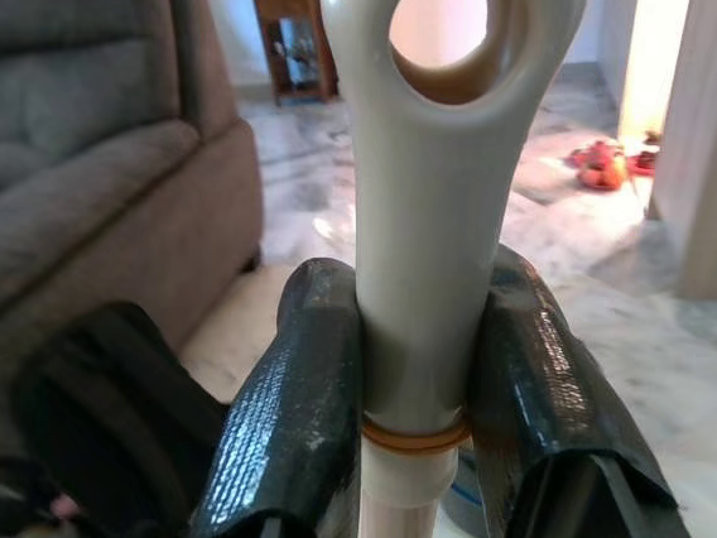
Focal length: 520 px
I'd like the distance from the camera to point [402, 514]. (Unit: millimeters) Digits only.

112

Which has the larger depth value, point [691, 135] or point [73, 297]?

point [691, 135]

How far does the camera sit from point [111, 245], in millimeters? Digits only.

922

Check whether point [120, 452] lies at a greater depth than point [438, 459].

yes

